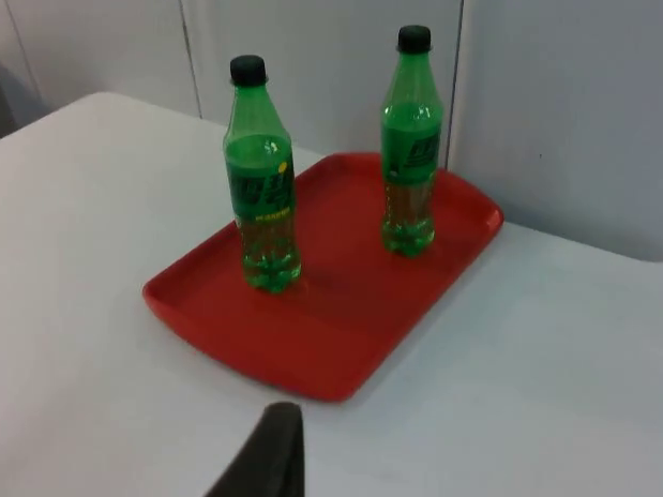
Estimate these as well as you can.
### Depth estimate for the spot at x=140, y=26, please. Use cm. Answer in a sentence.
The distance from the camera to the spot at x=140, y=26 comes out to 95.0 cm.

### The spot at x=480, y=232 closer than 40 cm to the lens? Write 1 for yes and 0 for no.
0

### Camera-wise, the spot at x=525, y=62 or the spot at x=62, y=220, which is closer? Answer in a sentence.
Of the spot at x=62, y=220 and the spot at x=525, y=62, the one nearer the lens is the spot at x=525, y=62.

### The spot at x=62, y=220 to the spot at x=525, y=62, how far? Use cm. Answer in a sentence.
The estimated distance from the spot at x=525, y=62 to the spot at x=62, y=220 is 55.9 cm.

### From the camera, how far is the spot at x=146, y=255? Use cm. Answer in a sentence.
The distance between the lens and the spot at x=146, y=255 is 73.8 cm.

